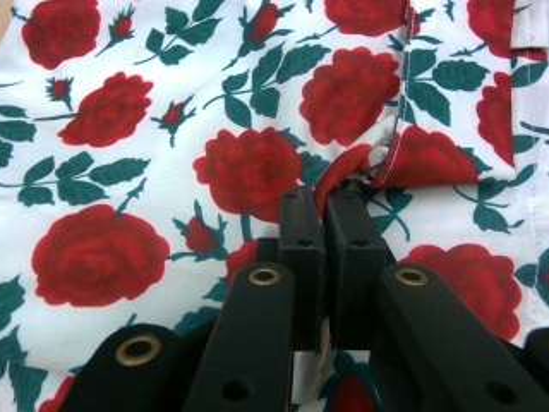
### How far do you reckon pixel (156, 115) is from pixel (273, 93)?
(A) 3.9 centimeters
(B) 2.6 centimeters
(A) 3.9 centimeters

### What is the depth value of pixel (352, 107)?
(A) 7.0 centimeters
(B) 10.8 centimeters
(B) 10.8 centimeters

### How far is pixel (410, 169) from pixel (162, 203)?
(A) 6.6 centimeters
(B) 27.1 centimeters
(C) 16.9 centimeters
(D) 10.5 centimeters
(A) 6.6 centimeters

### i need the depth for pixel (156, 115)
(A) 6.7 centimeters
(B) 12.4 centimeters
(B) 12.4 centimeters

### Find out if pixel (342, 117) is farther than 20 centimeters from the camera
(A) No
(B) Yes
(A) No

### What's the camera's distance to pixel (410, 169)?
(A) 9.6 centimeters
(B) 5.4 centimeters
(C) 17.2 centimeters
(A) 9.6 centimeters

### Tell me: pixel (98, 119) or pixel (162, 203), which is nearer the camera?
(A) pixel (162, 203)
(B) pixel (98, 119)
(A) pixel (162, 203)

